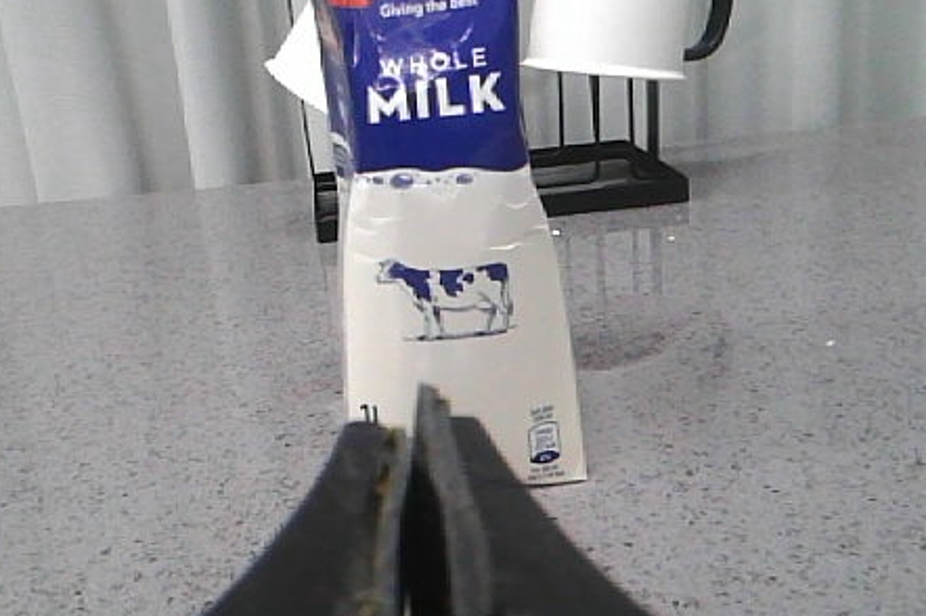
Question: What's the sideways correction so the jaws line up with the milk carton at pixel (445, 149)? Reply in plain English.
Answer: I'd say 0.5 inches right.

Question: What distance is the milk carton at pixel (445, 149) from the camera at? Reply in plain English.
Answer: Around 11.0 inches.

